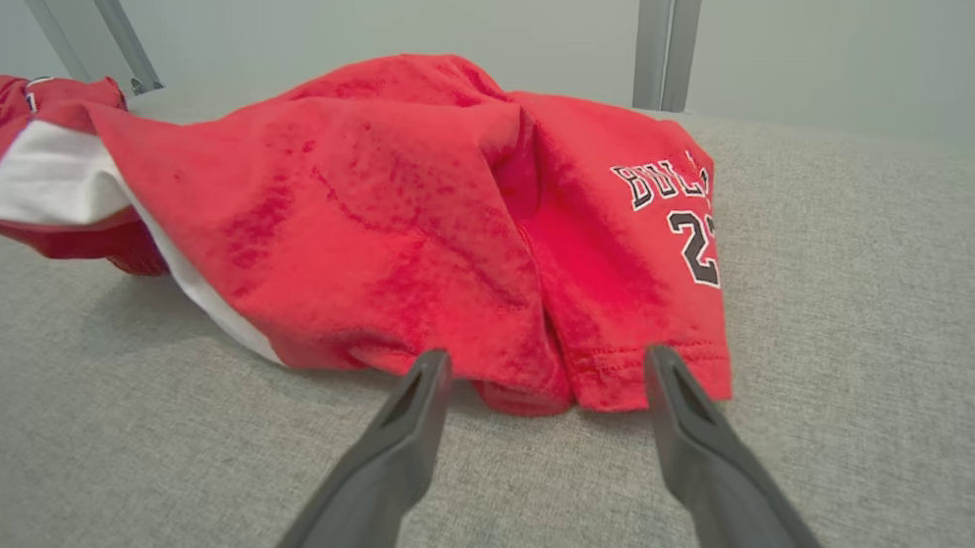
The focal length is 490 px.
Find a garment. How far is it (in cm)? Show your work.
Pixel: (408, 210)
Edge pixels: (19, 138), (718, 283)
Size in pixels = √((718 - 19)² + (283 - 138)²) = 714 px
True size ≈ 24.8 cm
Depth = focal length · true size / size in pixels = 490 · 24.8 / 714 = 17.0 cm
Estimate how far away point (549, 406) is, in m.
0.158
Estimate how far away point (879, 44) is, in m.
0.527
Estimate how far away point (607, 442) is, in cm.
15.6
